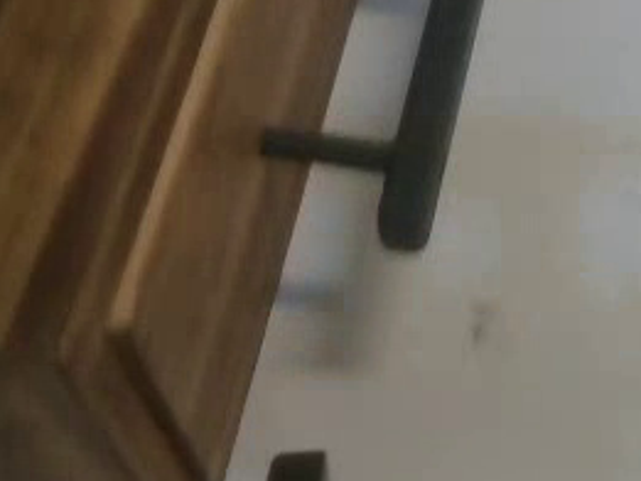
Given 0.2 m, is the surface at (23, 273) nearer the camera than that? (yes/no)
=> No
whats closer to the camera the surface at (610, 15) or the surface at (158, 295)
=> The surface at (158, 295)
The surface at (578, 307) closer than 0.3 m to the lens? (yes/no)
=> No
Range to the surface at (239, 344)?
=> 0.454 m
Work out how far the surface at (472, 312) is from the camera's viewpoint.
=> 0.479 m
Range to the surface at (529, 447)?
=> 0.450 m
need distance the surface at (472, 312) to the surface at (239, 344)
=> 0.079 m
